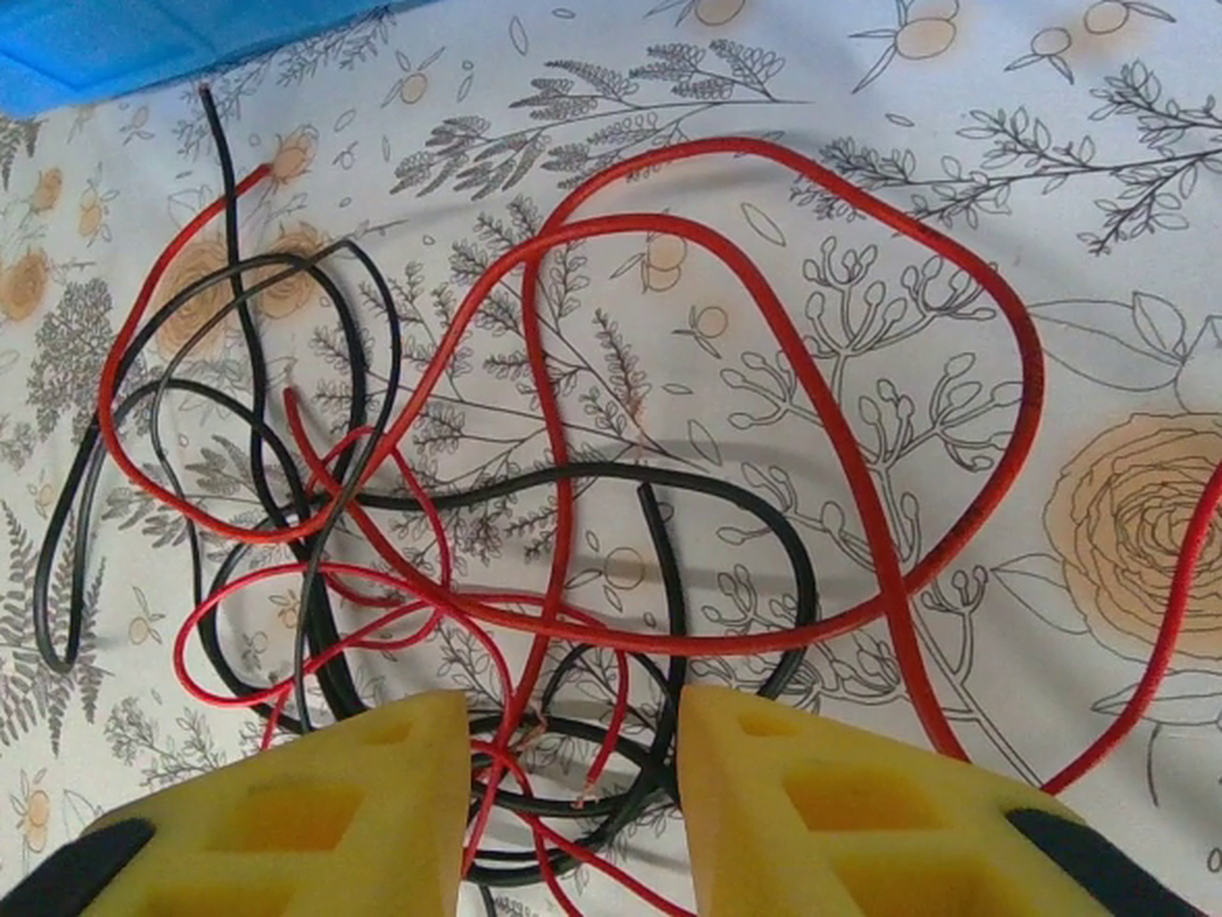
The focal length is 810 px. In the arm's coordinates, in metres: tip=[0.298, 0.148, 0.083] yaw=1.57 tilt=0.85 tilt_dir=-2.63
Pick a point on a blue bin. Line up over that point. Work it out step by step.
Blue bin: at (34, 15)
Spot straight below the gripper: (753, 691)
Error right in the picture ≈ -0.177 m
Error up in the picture ≈ 0.187 m
Picture right, in the arm's axes = (cos(yaw), sin(yaw)) = (cos(1.57), sin(1.57)) = (0.001, 1.000)
Picture up, in the arm's axes = (-sin(yaw), cos(yaw)) = (-1.000, 0.001)
Move = error right × picture right + error up × picture up = -0.177 × (0.001, 1.000) + 0.187 × (-1.000, 0.001) = (-0.187, -0.177) m
New position = tip + move = (0.298, 0.148) + (-0.187, -0.177) = (0.111, -0.029) m
Distance to move = √((-0.187)² + (-0.177)²) = 0.257 m
Already lined up (within 0.02 m)? 0.257 ≥ 0.02, so no
